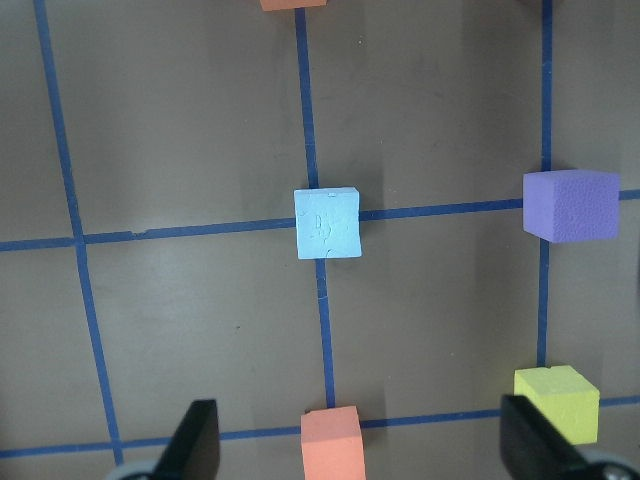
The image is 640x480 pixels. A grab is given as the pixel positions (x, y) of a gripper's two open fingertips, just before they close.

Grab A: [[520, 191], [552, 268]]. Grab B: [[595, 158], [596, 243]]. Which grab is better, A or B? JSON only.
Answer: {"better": "B", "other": "slips"}

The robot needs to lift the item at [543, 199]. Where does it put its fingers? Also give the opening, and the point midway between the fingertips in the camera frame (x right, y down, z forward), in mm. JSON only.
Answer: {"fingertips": [[559, 246], [570, 161]], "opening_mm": 83, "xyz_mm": [233, -34, 447]}

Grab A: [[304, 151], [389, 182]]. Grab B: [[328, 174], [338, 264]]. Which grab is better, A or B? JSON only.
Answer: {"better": "B", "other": "misses"}

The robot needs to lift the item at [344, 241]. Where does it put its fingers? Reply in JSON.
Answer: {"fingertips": [[286, 222], [366, 218]]}

